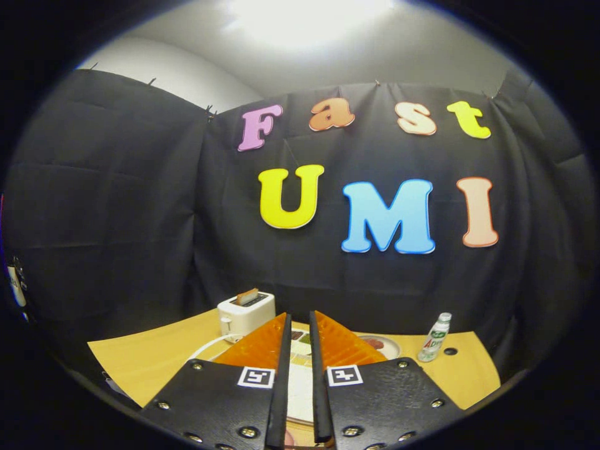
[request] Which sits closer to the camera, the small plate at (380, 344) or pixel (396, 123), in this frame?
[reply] the small plate at (380, 344)
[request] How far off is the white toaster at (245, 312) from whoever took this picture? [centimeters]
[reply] 55.2 cm
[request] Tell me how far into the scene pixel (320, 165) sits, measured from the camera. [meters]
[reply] 0.888 m
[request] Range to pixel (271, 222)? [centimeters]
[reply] 92.8 cm
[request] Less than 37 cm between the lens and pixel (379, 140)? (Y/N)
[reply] N
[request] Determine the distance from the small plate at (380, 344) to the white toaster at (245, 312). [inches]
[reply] 18.1 in
